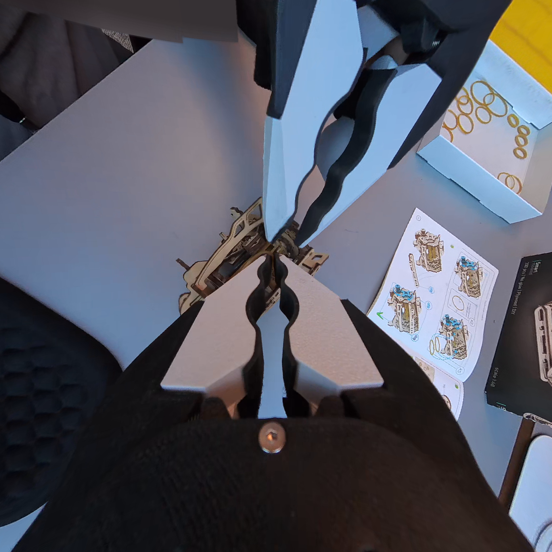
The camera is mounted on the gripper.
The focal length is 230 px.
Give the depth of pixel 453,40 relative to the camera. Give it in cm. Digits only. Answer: 10
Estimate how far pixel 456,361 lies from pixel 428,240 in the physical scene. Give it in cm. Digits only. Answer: 14
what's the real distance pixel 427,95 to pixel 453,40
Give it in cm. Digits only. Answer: 2
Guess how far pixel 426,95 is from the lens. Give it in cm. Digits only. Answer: 11
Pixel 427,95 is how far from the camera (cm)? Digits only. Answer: 11
